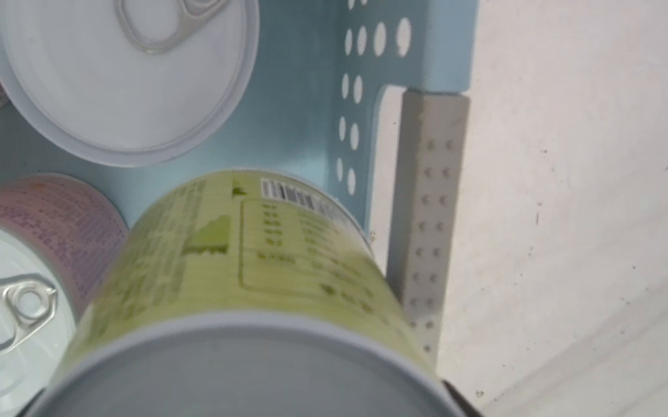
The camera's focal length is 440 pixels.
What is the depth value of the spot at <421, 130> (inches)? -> That's 4.3in.
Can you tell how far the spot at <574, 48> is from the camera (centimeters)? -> Approximately 19.9cm.
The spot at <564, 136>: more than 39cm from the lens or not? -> nope
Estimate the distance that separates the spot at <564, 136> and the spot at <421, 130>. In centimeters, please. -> Roughly 12.6cm.
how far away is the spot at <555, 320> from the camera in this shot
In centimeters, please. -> 23.5cm from the camera.
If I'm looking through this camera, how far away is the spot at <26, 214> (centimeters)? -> The camera is 13.0cm from the spot at <26, 214>.
